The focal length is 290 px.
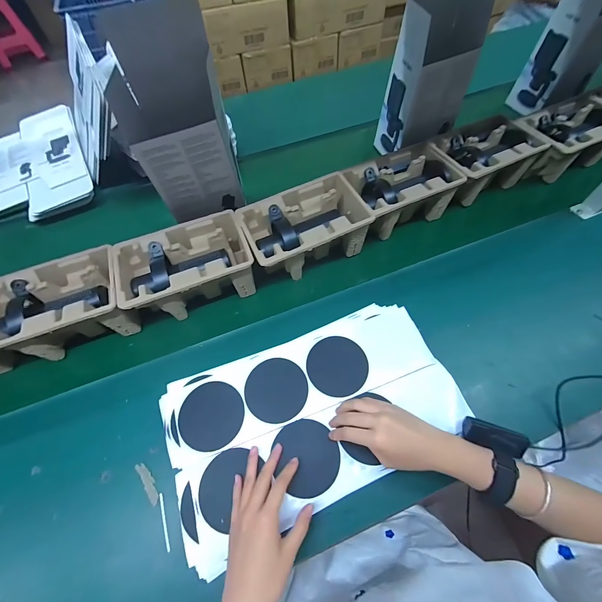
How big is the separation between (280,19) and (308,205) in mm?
1438

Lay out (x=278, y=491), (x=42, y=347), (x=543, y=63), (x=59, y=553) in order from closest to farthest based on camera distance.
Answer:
(x=278, y=491), (x=59, y=553), (x=42, y=347), (x=543, y=63)

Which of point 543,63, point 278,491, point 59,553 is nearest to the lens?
point 278,491

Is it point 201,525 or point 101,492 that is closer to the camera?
point 201,525

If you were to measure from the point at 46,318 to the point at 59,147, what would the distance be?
669 millimetres

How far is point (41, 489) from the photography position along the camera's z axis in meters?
0.43

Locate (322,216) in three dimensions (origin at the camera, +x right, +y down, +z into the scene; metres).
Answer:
(0.044, -0.171, 0.594)

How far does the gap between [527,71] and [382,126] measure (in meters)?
0.48

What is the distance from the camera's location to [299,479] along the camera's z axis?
0.39 metres

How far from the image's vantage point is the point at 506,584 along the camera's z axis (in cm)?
22.7

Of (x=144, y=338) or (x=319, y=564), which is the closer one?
(x=319, y=564)

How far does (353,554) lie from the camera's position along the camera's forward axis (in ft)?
1.41

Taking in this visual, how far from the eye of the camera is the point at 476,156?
2.050 feet

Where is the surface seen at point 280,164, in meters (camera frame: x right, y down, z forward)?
(-0.061, -0.415, 0.895)

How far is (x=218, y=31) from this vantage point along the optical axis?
1366mm

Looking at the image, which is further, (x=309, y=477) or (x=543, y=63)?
(x=543, y=63)

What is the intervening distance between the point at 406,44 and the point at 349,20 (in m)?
1.31

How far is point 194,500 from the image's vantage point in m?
0.39

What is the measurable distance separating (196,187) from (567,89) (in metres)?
1.08

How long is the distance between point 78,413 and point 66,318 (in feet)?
0.51

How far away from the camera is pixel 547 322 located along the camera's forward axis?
1.795 ft

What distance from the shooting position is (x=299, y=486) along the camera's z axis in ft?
1.28

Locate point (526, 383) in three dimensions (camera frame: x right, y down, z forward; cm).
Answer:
(37.1, 13.6, 48.3)
